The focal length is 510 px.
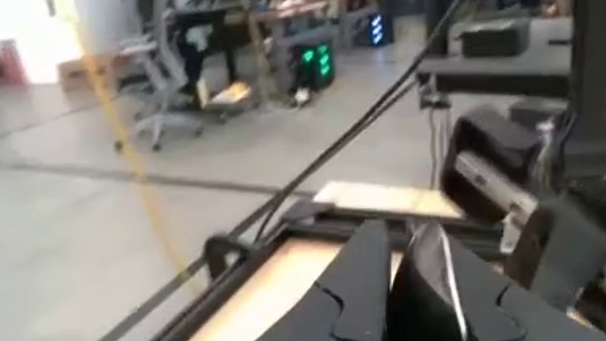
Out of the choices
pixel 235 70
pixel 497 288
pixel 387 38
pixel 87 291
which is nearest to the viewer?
pixel 497 288

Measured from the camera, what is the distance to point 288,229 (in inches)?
27.96

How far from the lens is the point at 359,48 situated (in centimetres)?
592.5

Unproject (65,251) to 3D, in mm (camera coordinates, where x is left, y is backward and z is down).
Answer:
(1231, -2780, 420)

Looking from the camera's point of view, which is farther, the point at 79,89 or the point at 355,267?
the point at 79,89

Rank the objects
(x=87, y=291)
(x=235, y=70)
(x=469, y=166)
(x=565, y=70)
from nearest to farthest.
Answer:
(x=469, y=166)
(x=565, y=70)
(x=87, y=291)
(x=235, y=70)

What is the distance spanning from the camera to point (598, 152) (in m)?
0.480

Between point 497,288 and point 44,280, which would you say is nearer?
point 497,288

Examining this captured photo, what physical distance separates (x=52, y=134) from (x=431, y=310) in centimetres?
546.8

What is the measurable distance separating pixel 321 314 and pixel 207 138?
4.293 m

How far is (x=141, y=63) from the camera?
13.668 feet

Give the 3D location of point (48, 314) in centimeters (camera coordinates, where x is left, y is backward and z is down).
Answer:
(106.6, -225.7, 60.5)

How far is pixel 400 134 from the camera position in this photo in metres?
3.683

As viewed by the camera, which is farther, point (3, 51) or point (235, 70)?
point (3, 51)

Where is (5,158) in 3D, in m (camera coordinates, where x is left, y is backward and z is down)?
(2.490, -4.480, -0.106)

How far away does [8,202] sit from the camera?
355.9cm

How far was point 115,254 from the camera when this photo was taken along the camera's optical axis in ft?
8.787

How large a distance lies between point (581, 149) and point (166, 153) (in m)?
3.813

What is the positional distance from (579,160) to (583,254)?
0.355m

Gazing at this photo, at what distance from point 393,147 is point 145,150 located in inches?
79.59

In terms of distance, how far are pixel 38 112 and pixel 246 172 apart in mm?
3405

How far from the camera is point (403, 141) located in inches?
140.49

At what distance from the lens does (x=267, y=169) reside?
11.292 feet
